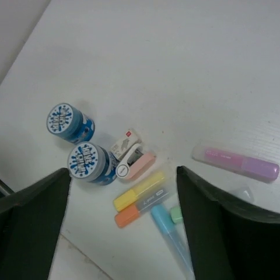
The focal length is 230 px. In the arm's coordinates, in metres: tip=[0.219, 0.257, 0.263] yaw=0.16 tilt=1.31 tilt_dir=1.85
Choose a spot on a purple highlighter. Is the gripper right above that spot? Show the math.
Purple highlighter: at (235, 162)
Spot straight below the gripper: (193, 210)
Error right in the picture ≈ 0.070 m
Error up in the picture ≈ 0.064 m
Picture right, in the arm's axes = (cos(yaw), sin(yaw)) = (cos(0.16), sin(0.16)) = (0.987, 0.159)
Picture up, in the arm's axes = (-sin(yaw), cos(yaw)) = (-0.159, 0.987)
Move = error right × picture right + error up × picture up = 0.070 × (0.987, 0.159) + 0.064 × (-0.159, 0.987) = (0.059, 0.074) m
New position = tip + move = (0.219, 0.257) + (0.059, 0.074) = (0.278, 0.331) m
Length of the move = √(0.059² + 0.074²) = 0.095 m
Lined up (within 0.02 m)? 0.095 ≥ 0.02, so no
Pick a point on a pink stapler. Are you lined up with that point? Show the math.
Pink stapler: at (136, 167)
Spot straight below the gripper: (193, 210)
Error right in the picture ≈ -0.080 m
Error up in the picture ≈ 0.071 m
Picture right, in the arm's axes = (cos(yaw), sin(yaw)) = (cos(0.16), sin(0.16)) = (0.987, 0.159)
Picture up, in the arm's axes = (-sin(yaw), cos(yaw)) = (-0.159, 0.987)
Move = error right × picture right + error up × picture up = -0.080 × (0.987, 0.159) + 0.071 × (-0.159, 0.987) = (-0.090, 0.057) m
New position = tip + move = (0.219, 0.257) + (-0.090, 0.057) = (0.129, 0.314) m
Length of the move = √((-0.090)² + 0.057²) = 0.107 m
Lined up (within 0.02 m)? 0.107 ≥ 0.02, so no
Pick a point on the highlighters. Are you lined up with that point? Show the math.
Highlighters: at (139, 190)
Spot straight below the gripper: (193, 210)
Error right in the picture ≈ -0.081 m
Error up in the picture ≈ 0.034 m
Picture right, in the arm's axes = (cos(yaw), sin(yaw)) = (cos(0.16), sin(0.16)) = (0.987, 0.159)
Picture up, in the arm's axes = (-sin(yaw), cos(yaw)) = (-0.159, 0.987)
Move = error right × picture right + error up × picture up = -0.081 × (0.987, 0.159) + 0.034 × (-0.159, 0.987) = (-0.085, 0.021) m
New position = tip + move = (0.219, 0.257) + (-0.085, 0.021) = (0.134, 0.278) m
Length of the move = √((-0.085)² + 0.021²) = 0.088 m
Lined up (within 0.02 m)? 0.088 ≥ 0.02, so no
